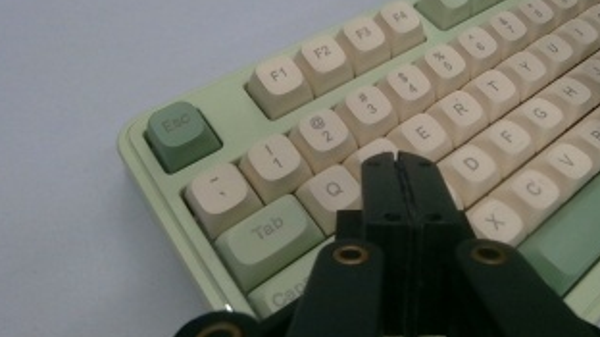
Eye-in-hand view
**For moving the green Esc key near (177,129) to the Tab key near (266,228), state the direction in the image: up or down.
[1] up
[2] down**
[2] down

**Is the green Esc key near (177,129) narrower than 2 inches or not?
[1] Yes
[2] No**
[1] Yes

